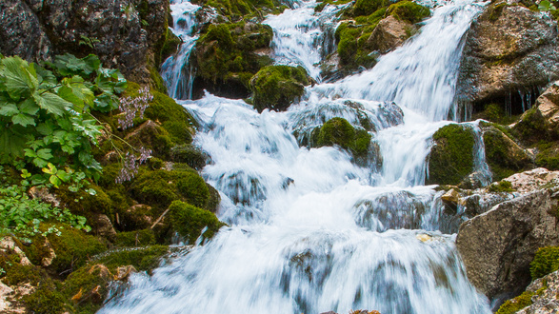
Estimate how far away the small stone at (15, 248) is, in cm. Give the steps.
Edge pixels: (3, 236), (24, 265)
True size ≈ 31.6 cm
Size in pixels = √((24 − 3)² + (265 − 236)²) = 36 px
Focal length ≈ 520 px
Depth = focal length × true size ÷ size in pixels = 520 × 31.6 ÷ 36 = 456.4 cm
